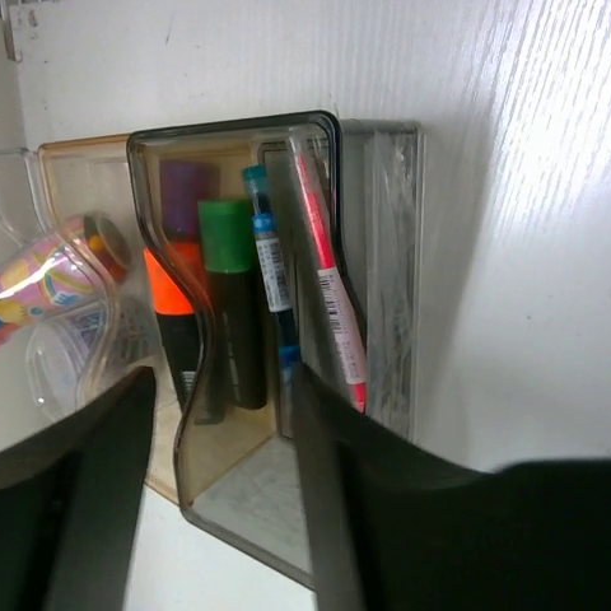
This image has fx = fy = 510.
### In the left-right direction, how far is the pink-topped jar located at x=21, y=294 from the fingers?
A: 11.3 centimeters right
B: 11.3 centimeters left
B

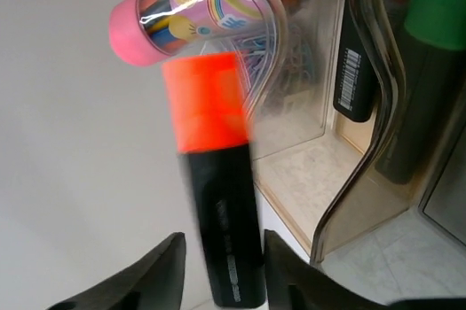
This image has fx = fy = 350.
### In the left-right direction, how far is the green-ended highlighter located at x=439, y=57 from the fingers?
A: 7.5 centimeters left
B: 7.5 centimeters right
B

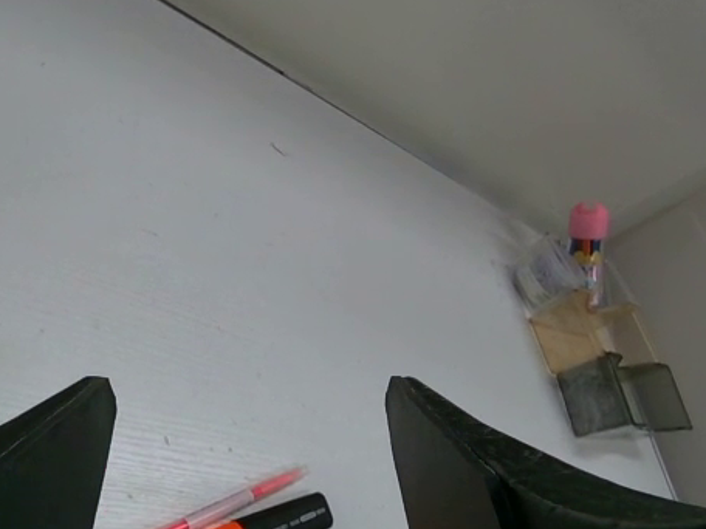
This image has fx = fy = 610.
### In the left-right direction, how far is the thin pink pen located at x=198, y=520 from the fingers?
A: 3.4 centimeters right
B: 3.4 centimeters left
B

